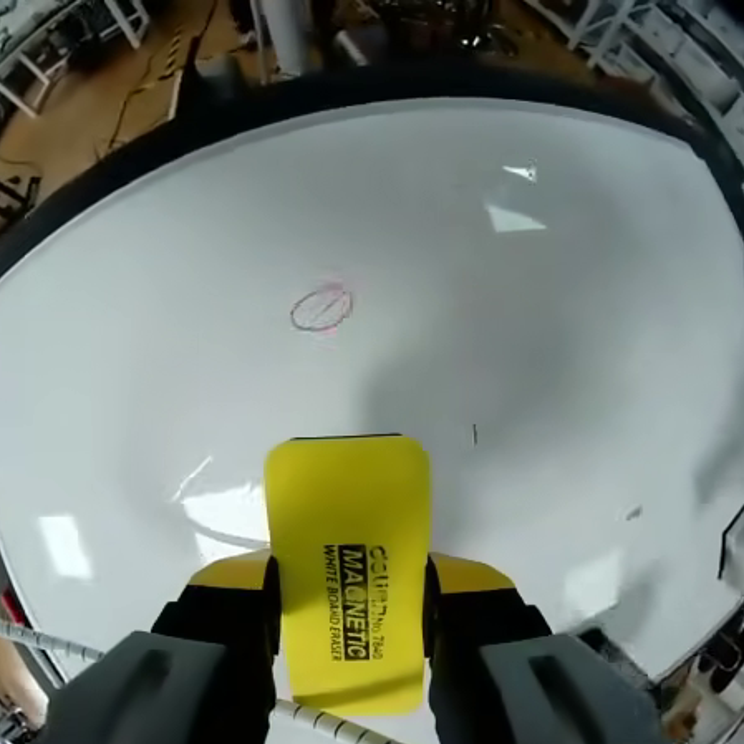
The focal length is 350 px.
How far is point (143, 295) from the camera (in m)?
0.19
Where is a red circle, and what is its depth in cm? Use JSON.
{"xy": [322, 309], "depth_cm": 18.5}
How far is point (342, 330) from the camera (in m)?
0.18
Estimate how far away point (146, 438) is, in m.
0.19
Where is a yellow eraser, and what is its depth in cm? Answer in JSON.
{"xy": [347, 516], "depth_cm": 9.4}
